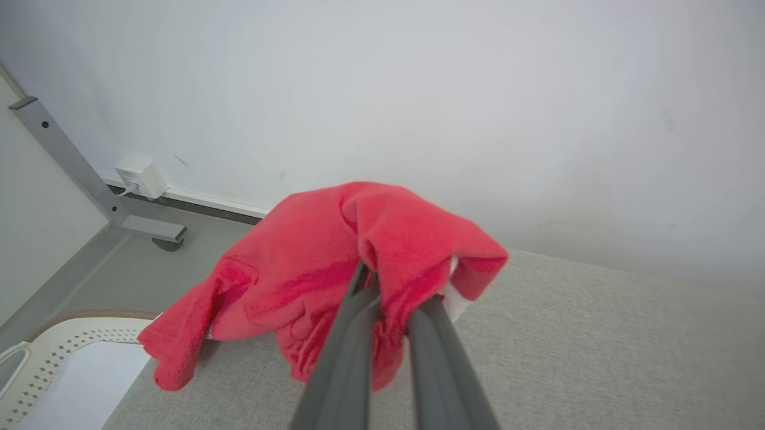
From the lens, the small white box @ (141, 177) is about 72.4 cm away.
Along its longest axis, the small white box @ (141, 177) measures 11.9 cm.
